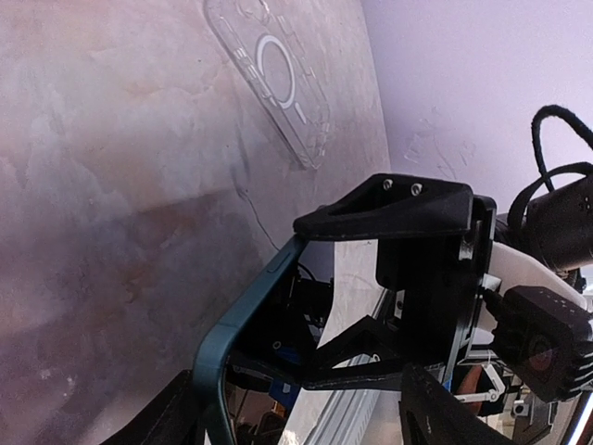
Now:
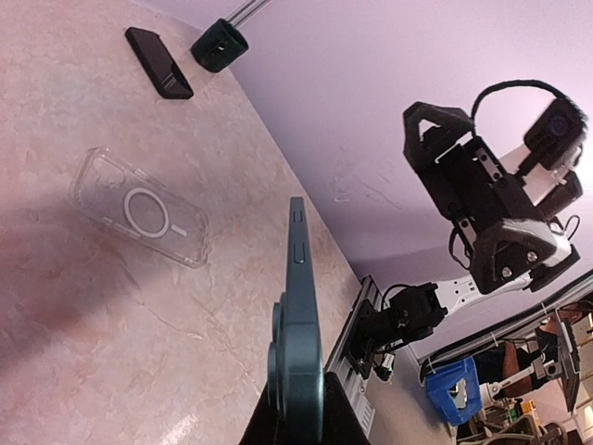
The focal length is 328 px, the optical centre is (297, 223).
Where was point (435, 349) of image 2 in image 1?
hidden
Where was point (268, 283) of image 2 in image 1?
hidden
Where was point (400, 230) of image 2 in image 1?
hidden
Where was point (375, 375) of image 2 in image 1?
hidden
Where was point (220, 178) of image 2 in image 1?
[339, 79]
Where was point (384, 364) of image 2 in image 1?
hidden
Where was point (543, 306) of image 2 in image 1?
hidden
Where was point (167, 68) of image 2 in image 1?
out of view
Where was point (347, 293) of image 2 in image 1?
hidden
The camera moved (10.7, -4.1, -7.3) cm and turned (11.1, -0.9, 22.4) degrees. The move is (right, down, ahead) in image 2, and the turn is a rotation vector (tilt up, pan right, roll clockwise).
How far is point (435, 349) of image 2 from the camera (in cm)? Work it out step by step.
Match in image 1: hidden, so can't triangulate
Estimated depth ≈ 74.9 cm
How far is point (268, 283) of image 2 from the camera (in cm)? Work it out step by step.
Match in image 1: hidden, so can't triangulate
Estimated depth ≈ 41.9 cm
